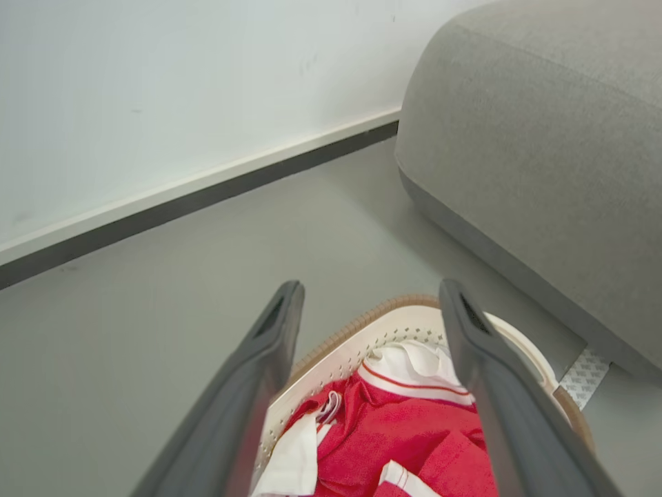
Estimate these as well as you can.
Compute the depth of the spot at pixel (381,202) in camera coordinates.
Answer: 0.682 m.
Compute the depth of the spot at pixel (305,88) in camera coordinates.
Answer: 0.640 m.
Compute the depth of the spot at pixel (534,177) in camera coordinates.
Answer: 0.374 m.
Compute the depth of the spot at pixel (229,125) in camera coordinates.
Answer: 0.601 m.
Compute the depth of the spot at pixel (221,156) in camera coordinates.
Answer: 0.628 m.
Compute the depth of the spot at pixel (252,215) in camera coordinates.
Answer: 0.657 m.
